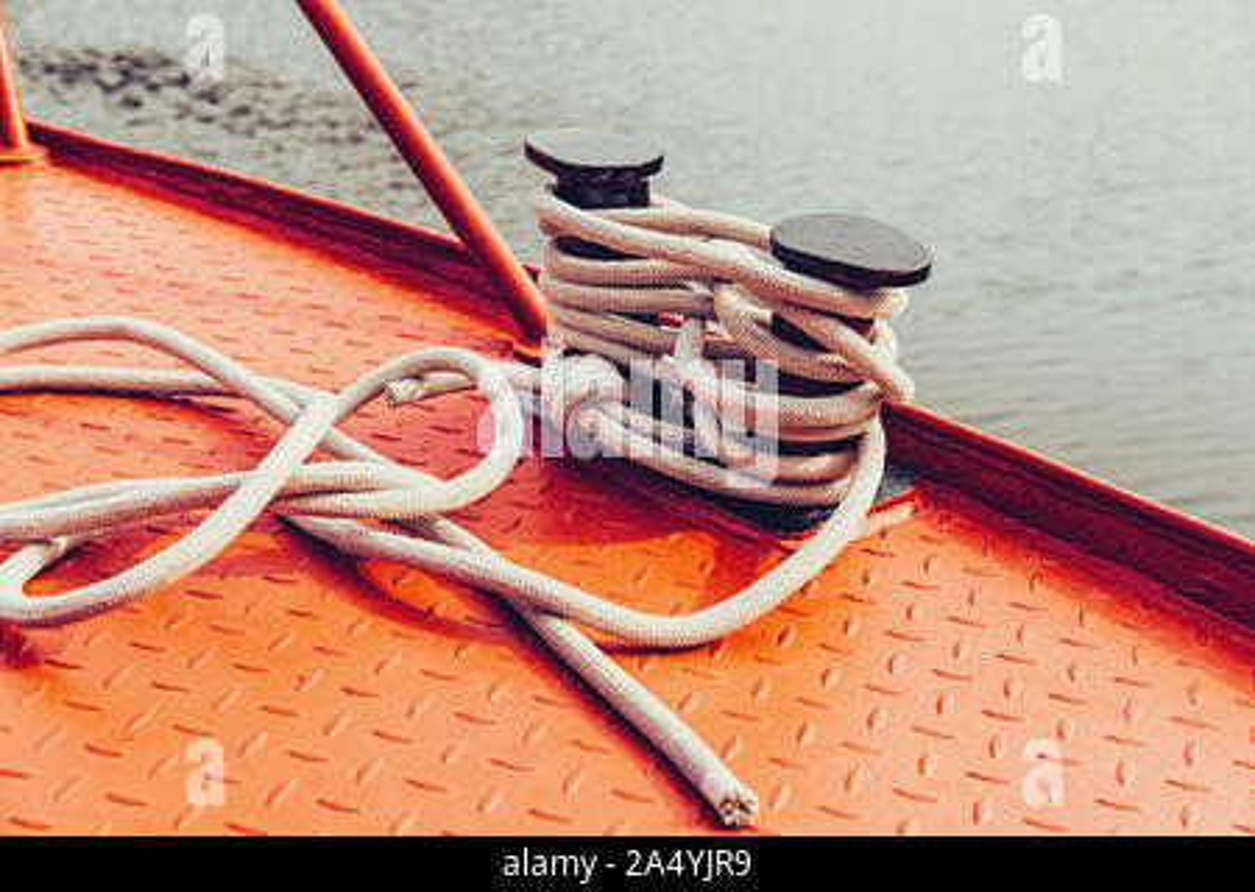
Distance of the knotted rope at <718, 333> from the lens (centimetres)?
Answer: 213.3 cm
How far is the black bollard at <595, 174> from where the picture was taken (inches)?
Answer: 82.1 in
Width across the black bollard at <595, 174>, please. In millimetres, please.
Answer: 144 mm
